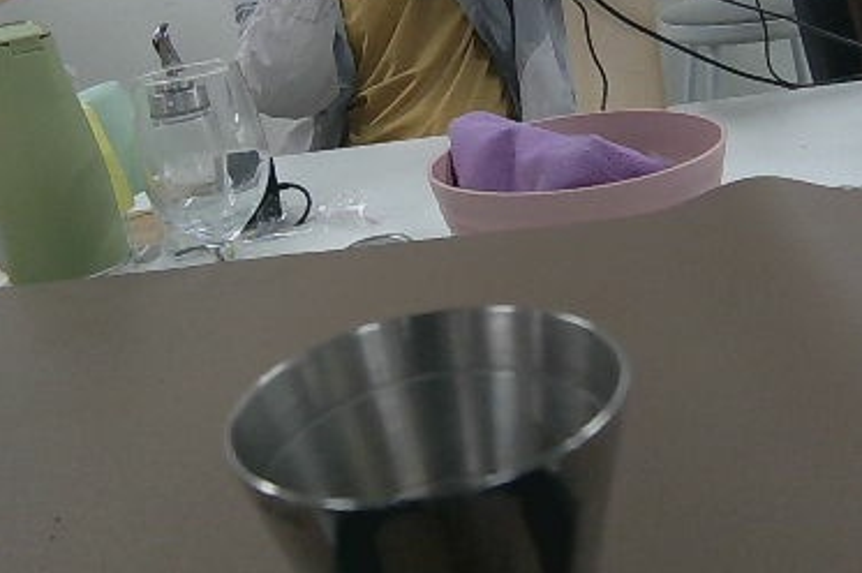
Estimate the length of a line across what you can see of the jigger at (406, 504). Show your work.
Actual size: about 3.8 cm
Edges: (259, 504), (604, 504)
Size in pixels = 604 - 259 = 345 px
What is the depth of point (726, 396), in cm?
34.7
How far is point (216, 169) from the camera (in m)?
0.648
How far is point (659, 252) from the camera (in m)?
0.481
